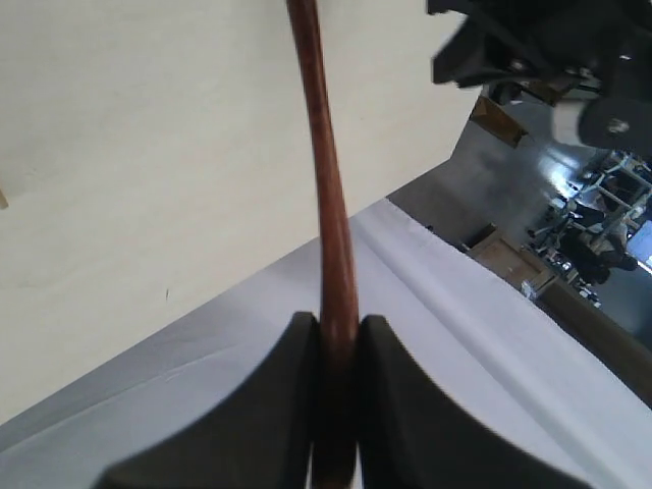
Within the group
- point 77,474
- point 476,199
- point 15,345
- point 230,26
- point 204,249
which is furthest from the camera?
point 476,199

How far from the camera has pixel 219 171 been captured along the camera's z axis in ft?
1.687

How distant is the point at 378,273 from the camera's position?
3.317 feet

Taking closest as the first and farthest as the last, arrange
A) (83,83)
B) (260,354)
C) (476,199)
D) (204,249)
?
(83,83)
(204,249)
(260,354)
(476,199)

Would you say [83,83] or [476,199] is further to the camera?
[476,199]

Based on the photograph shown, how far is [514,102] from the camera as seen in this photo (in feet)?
8.782

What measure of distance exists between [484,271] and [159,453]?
103.0 centimetres

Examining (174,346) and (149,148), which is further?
(174,346)

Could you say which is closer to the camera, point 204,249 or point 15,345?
point 15,345

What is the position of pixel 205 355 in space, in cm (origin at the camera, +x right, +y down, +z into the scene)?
(-22.1, 24.2, 93.2)

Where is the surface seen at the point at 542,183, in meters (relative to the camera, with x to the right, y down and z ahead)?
(1.941, -0.358, 4.505)

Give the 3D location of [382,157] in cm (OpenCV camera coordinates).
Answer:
(8.4, -9.6, 72.6)

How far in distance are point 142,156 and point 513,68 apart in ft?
0.989

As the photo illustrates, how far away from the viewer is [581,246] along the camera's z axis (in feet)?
14.772

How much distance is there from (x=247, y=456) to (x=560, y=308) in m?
3.973

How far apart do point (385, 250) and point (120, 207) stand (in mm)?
664

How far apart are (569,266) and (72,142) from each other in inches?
188.31

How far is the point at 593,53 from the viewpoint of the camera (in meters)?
0.272

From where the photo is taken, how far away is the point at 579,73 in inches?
11.12

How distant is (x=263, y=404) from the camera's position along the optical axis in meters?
0.078

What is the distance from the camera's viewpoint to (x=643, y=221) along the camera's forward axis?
14.545ft

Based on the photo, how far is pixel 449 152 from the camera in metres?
0.879

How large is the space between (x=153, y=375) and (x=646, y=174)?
4770 millimetres
